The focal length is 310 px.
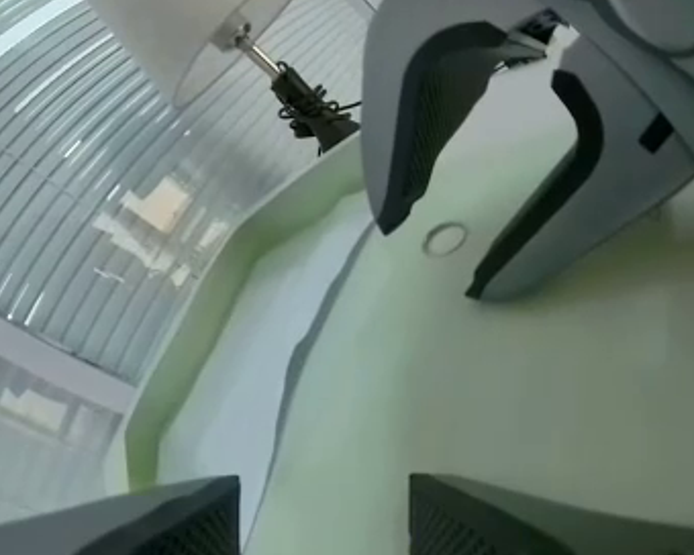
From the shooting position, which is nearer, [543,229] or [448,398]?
[543,229]

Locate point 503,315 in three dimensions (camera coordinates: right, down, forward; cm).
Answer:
(6.6, 1.5, 12.3)

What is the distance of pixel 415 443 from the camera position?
108mm

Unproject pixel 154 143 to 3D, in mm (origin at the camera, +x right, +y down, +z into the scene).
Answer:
(-233, -173, 334)

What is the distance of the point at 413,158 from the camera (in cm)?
11.4

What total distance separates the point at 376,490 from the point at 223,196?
38.7cm

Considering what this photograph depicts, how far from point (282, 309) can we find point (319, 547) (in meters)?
0.171

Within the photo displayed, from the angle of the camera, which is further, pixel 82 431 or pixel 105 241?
pixel 105 241

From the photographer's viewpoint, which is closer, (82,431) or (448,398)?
(448,398)

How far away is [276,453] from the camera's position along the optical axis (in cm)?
14.4

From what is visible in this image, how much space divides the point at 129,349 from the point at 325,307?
24.0 cm

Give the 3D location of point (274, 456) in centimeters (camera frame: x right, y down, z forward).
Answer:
(-3.9, 9.5, 14.4)

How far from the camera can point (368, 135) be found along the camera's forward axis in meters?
0.118

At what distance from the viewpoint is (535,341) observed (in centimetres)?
10.7

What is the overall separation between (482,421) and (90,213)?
39.3 centimetres

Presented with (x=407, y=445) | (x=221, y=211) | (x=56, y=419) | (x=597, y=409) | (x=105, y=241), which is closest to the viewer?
(x=597, y=409)

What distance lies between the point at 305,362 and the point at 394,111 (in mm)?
142

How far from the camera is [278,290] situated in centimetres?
26.1

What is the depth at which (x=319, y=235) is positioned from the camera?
27.0 centimetres

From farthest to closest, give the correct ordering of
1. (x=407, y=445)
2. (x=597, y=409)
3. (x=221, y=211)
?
(x=221, y=211) → (x=407, y=445) → (x=597, y=409)

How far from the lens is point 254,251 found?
31.5cm

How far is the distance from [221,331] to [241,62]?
0.429 meters

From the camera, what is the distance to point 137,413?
208mm
